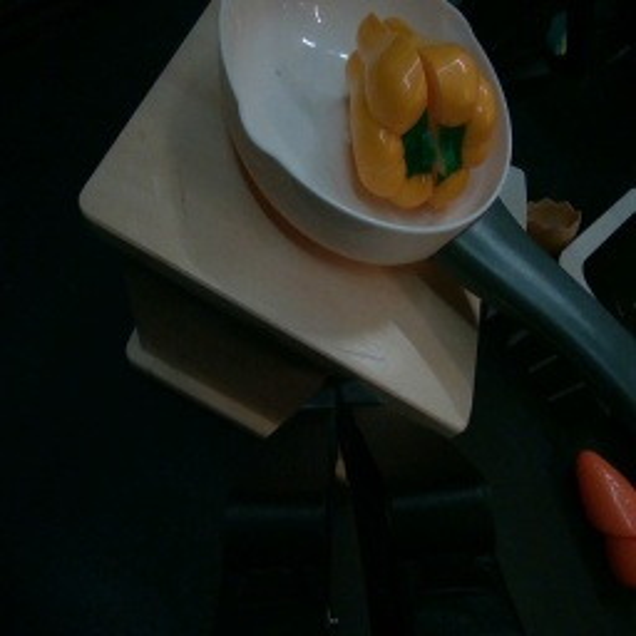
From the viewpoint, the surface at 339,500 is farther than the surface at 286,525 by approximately 16.0 cm.
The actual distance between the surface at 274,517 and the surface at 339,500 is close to 16.9 cm.
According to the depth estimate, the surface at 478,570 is 7.0 cm from the camera.
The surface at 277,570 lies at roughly 7.0 cm from the camera.
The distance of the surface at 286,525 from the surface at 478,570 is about 3.5 cm.
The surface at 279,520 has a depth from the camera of 7.1 cm.
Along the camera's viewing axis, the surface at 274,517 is 7.1 cm out.
